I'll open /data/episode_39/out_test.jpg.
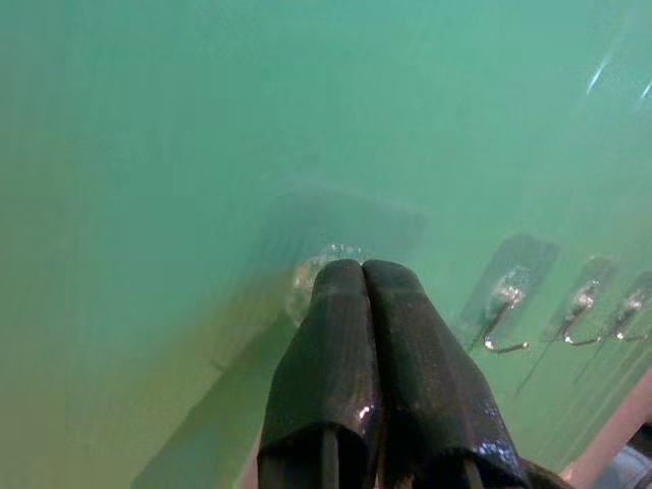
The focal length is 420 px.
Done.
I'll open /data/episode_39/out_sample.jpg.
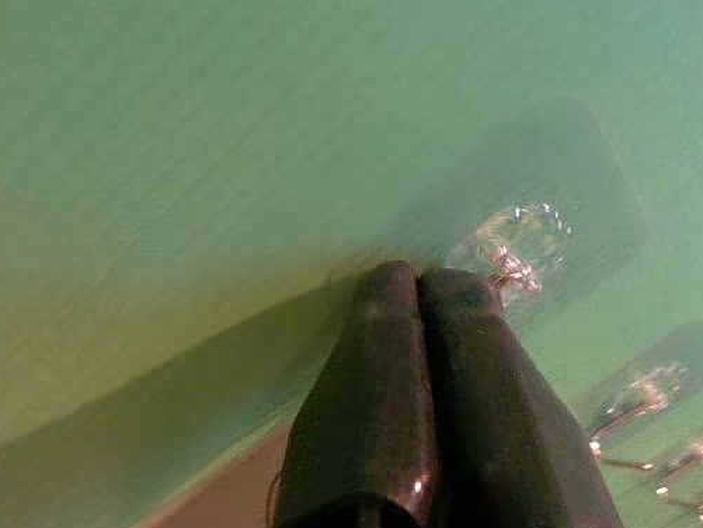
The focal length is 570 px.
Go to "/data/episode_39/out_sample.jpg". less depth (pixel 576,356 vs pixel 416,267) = pixel 416,267
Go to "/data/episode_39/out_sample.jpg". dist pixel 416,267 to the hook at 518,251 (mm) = 21
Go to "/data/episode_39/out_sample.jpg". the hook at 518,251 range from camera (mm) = 104
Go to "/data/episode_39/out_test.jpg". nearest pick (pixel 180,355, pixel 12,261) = pixel 12,261
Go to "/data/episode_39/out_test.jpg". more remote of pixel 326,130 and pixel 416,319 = pixel 326,130
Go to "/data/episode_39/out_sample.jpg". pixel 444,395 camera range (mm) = 70
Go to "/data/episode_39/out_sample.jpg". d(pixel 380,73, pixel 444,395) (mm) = 42
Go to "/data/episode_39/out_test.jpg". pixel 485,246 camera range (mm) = 140
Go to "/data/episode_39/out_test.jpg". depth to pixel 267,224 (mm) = 96
